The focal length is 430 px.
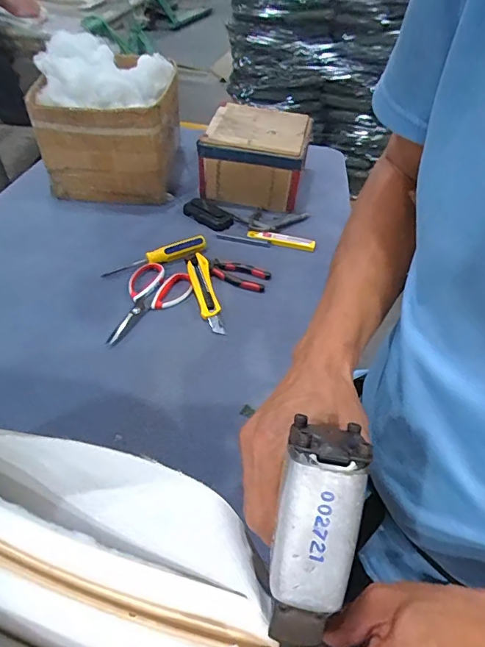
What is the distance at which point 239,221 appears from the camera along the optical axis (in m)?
0.875

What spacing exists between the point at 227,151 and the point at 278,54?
1.254 meters

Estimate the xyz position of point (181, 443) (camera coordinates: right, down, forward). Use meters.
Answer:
(-0.078, 0.153, 0.545)

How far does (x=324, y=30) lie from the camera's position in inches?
70.73

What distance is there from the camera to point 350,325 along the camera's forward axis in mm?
321

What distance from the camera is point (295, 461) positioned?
8.56 inches

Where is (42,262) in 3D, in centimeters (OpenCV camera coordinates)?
(-35.3, -10.7, 75.5)

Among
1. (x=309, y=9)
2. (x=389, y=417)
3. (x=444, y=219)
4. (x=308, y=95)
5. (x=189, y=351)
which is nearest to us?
(x=444, y=219)

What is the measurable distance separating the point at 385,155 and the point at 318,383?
0.217 m

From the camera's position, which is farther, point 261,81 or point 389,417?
point 261,81

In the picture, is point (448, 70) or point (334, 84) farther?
point (334, 84)

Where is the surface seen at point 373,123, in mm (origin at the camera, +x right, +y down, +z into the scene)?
(644, -979, 2096)

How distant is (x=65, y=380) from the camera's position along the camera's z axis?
0.607 m

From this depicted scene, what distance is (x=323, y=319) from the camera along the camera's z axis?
0.330m

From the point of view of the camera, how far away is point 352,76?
1.946 meters

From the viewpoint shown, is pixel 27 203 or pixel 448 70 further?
pixel 27 203

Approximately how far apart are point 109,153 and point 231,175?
0.242 metres

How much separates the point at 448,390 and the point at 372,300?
0.303ft

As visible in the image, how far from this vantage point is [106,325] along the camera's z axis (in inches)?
26.93

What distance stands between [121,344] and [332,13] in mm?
1825

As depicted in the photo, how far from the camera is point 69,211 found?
912mm

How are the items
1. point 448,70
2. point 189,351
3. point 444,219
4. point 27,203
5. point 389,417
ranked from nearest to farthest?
point 448,70, point 444,219, point 389,417, point 189,351, point 27,203

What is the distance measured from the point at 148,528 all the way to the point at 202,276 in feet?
1.657
